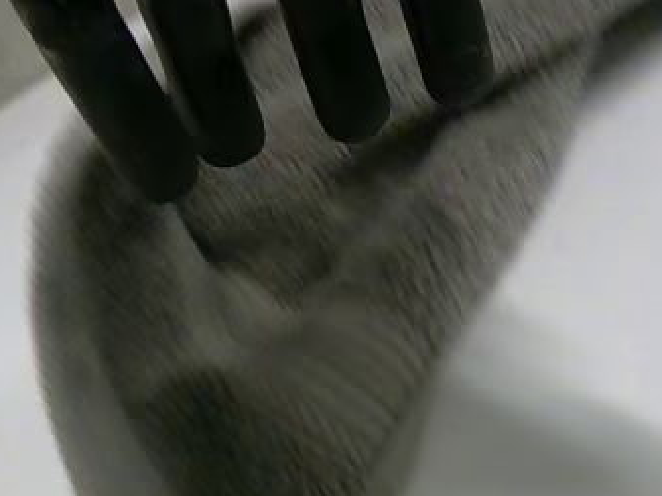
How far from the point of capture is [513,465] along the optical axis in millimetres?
172

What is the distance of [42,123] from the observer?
22.27 inches

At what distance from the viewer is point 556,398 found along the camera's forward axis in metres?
0.18

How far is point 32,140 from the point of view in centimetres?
53.9

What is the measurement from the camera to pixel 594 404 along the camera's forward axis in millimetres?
175

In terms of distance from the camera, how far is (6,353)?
312 millimetres

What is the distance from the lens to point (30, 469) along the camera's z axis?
24.7cm

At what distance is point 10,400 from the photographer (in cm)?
28.4
